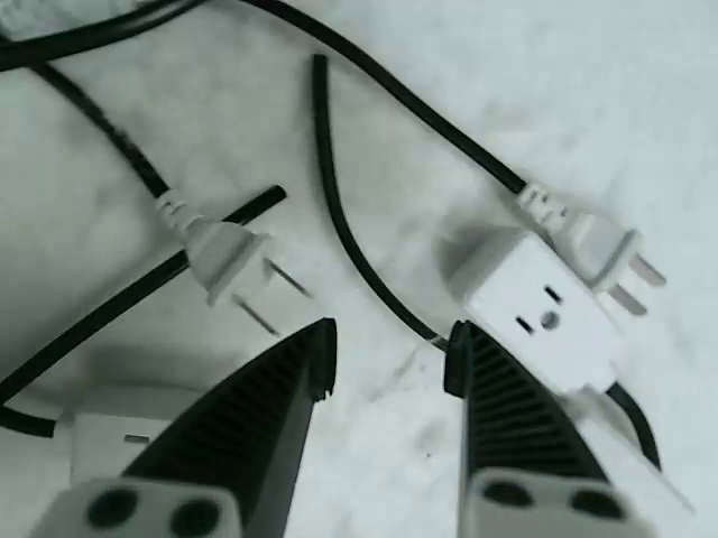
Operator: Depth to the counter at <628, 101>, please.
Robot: around 158 millimetres
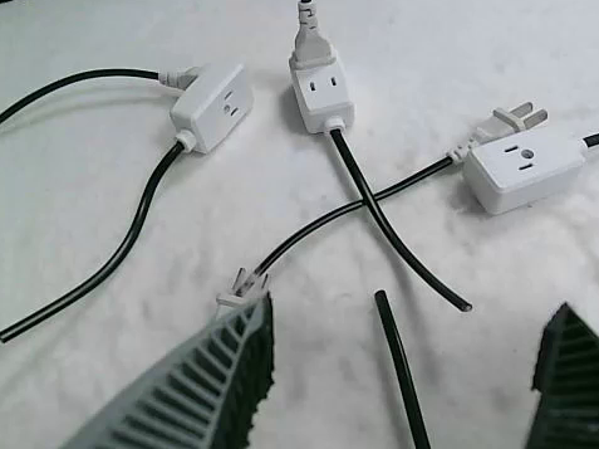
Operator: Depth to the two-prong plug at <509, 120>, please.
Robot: around 280 millimetres
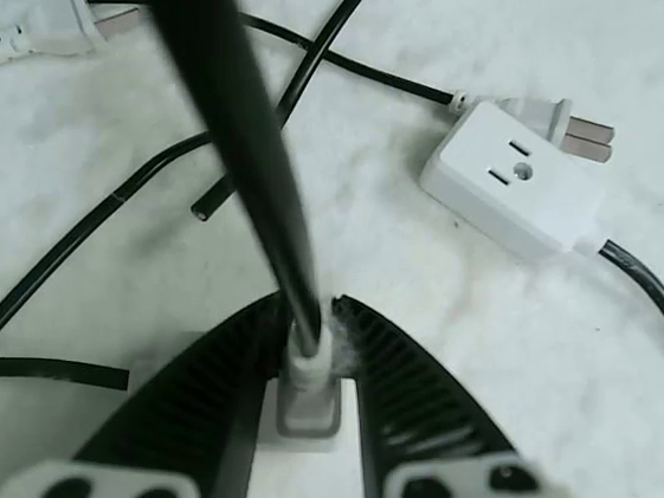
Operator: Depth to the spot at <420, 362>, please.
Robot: around 111 millimetres
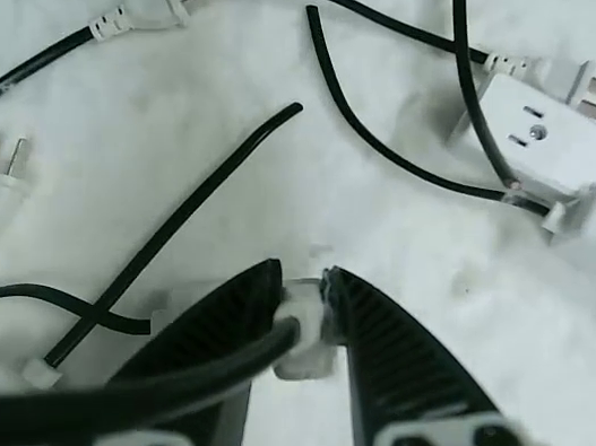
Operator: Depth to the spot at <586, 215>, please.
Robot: around 158 millimetres
